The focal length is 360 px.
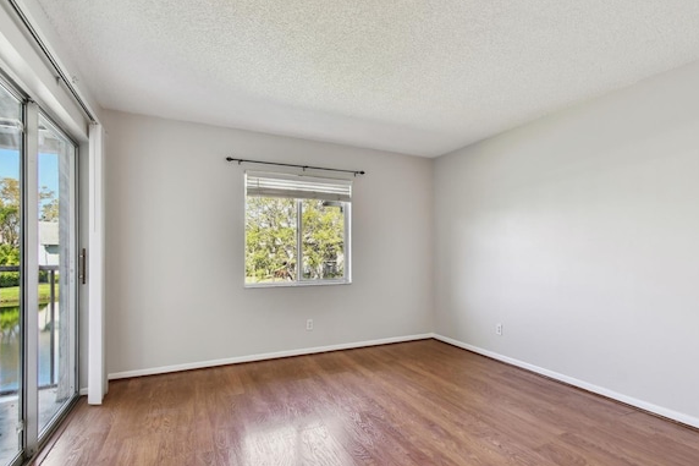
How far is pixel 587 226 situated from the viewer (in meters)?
3.16

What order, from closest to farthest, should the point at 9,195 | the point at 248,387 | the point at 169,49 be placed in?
1. the point at 9,195
2. the point at 169,49
3. the point at 248,387

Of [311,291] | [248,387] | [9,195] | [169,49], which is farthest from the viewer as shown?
[311,291]

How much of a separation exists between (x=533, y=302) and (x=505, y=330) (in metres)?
0.50

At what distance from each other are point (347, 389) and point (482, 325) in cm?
193

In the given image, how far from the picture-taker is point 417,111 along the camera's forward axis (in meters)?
3.51

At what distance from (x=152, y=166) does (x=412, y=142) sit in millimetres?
2873

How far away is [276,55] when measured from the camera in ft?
8.38

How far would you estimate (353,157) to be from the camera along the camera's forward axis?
464 centimetres

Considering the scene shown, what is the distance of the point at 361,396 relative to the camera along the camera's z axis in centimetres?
301

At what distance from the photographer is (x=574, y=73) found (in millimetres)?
2732

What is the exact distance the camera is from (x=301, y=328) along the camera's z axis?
13.9 ft

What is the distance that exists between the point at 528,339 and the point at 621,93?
2.38 m

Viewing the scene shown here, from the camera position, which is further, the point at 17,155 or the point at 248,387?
the point at 248,387

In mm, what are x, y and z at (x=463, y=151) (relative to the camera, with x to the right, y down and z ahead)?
(1472, -1043, 4632)

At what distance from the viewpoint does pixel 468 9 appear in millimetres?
2043

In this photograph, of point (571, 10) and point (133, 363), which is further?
point (133, 363)

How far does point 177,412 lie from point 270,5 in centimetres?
284

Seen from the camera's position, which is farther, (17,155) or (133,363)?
(133,363)

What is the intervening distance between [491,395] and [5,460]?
3.22 m

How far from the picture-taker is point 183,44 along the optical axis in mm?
2444

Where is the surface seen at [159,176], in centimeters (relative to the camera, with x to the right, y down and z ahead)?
(-188, -55, 371)

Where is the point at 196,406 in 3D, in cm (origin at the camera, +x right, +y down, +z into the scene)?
(-120, 137, 287)
